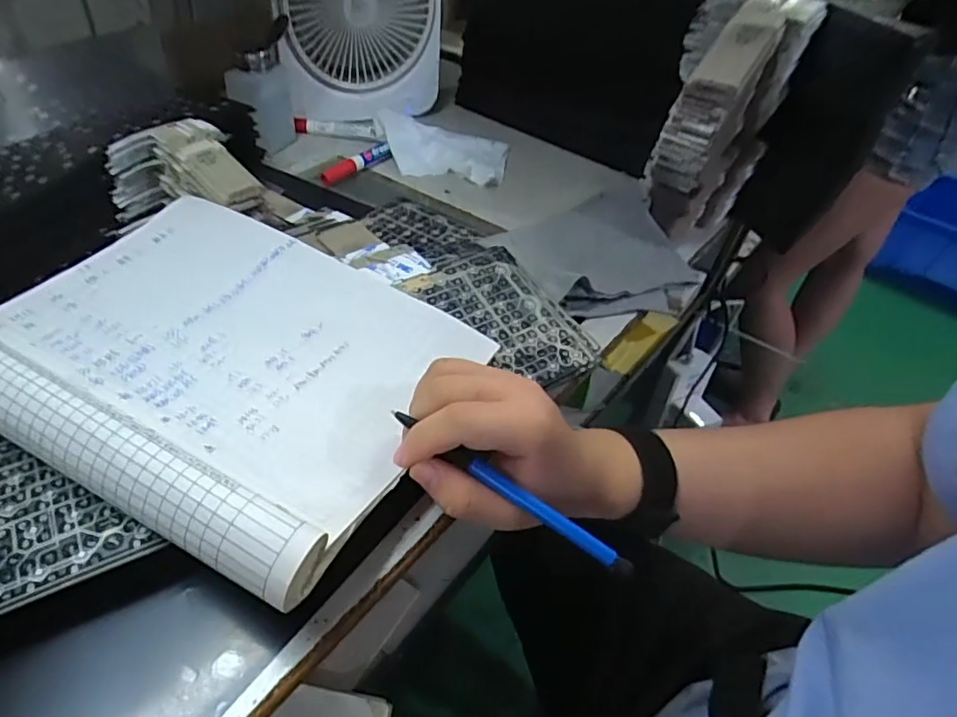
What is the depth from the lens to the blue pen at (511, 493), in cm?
28.8
